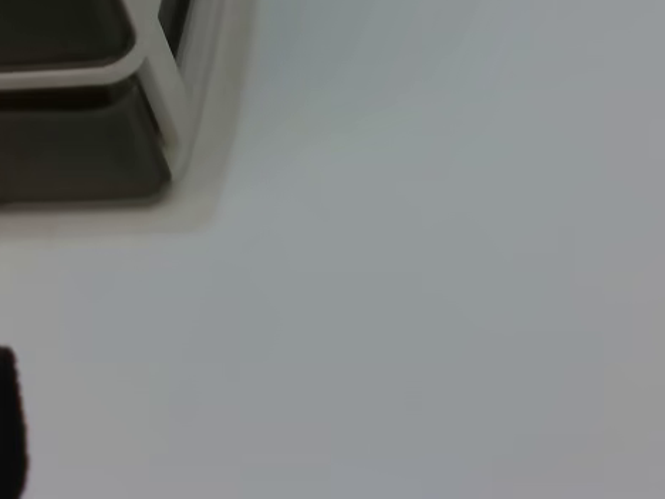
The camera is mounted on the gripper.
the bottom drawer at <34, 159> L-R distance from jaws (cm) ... left 15.3
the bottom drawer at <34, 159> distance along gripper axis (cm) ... 33.6
